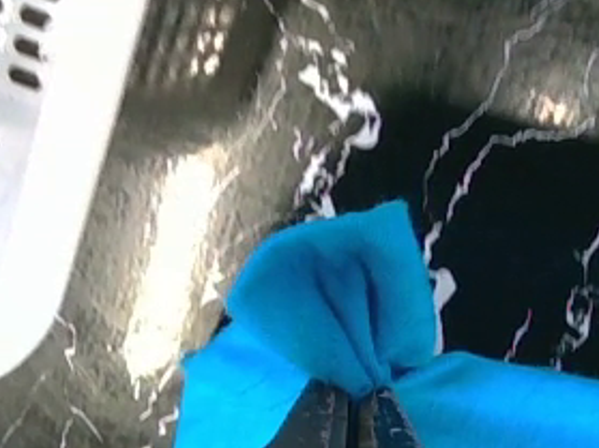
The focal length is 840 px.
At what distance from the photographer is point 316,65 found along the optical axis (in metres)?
0.26

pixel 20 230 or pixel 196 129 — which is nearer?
pixel 20 230

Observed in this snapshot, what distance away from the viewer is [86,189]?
0.17 m

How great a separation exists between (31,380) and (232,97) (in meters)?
0.13

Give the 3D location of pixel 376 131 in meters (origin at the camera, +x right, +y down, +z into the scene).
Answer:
(0.025, -0.029, 0.267)

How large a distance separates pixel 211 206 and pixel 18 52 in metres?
0.07

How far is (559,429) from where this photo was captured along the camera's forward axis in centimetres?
19.6

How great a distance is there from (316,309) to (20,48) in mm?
163

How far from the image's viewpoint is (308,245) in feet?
0.51

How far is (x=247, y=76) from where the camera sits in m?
0.27

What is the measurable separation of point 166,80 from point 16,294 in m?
0.11

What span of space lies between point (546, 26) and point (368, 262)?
0.431 feet

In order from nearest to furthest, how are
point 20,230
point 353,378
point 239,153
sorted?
point 353,378
point 20,230
point 239,153

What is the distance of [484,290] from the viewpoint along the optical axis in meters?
0.28

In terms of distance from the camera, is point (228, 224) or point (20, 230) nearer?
point (20, 230)

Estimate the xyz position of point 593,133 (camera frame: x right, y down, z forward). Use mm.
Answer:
(92, -28, 258)

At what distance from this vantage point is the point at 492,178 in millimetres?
267

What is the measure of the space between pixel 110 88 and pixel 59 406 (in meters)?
0.18

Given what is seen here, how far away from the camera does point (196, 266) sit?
0.950 feet

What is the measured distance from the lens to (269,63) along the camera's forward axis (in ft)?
0.87

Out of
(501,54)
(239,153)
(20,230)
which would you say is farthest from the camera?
(239,153)

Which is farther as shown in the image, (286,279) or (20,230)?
(20,230)

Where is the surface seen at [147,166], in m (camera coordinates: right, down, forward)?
(-0.049, -0.018, 0.280)
